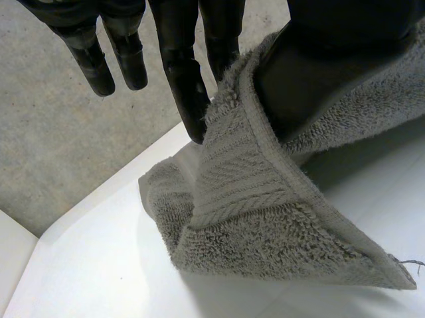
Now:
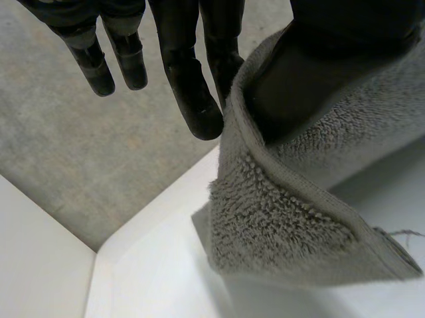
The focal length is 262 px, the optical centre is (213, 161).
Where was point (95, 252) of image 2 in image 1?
[38, 237]
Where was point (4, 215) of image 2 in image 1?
out of view
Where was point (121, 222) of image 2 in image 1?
[70, 205]
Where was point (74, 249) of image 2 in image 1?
[8, 233]
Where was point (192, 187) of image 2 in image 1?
[147, 164]
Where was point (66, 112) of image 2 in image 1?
[0, 76]
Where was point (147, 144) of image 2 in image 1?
[99, 119]
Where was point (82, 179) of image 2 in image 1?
[21, 155]
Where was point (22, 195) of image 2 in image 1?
out of view
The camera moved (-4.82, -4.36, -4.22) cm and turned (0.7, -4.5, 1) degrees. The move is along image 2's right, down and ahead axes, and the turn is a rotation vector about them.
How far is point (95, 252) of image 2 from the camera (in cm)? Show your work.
Match in image 1: (38, 237)
Lens distortion: small
Corrected for the turn = (38, 237) rotated by (-0.7, 4.5, -1) degrees = (67, 240)
Parallax in x = 67 - 95 = -28 px
Pixels from centre = 67 - 213 = -146 px
Depth = (focal length * move right - pixels from centre * move ahead) / parallax = (262 * (-4.82) - (-146) * (-4.22)) / (-28) = (-1262.84 - 616.12) / (-28) = -1878.96 / (-28) = 67.1 cm
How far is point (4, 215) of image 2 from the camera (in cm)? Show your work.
Match in image 1: out of view, so can't triangulate
Depth ≈ 48.6 cm
